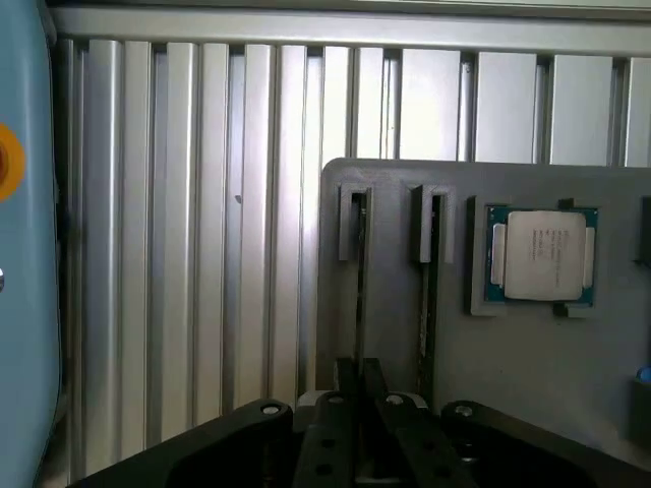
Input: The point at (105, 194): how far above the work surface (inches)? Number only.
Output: 0.0
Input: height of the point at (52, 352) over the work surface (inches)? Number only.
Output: 1.4
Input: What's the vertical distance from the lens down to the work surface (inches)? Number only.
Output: 8.2
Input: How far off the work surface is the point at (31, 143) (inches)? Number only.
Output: 1.6
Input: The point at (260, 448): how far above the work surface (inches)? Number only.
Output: 4.5
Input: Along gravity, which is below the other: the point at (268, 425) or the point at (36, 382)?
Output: point at (36, 382)
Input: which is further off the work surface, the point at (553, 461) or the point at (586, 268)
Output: point at (553, 461)
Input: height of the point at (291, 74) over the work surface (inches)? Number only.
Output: 0.0
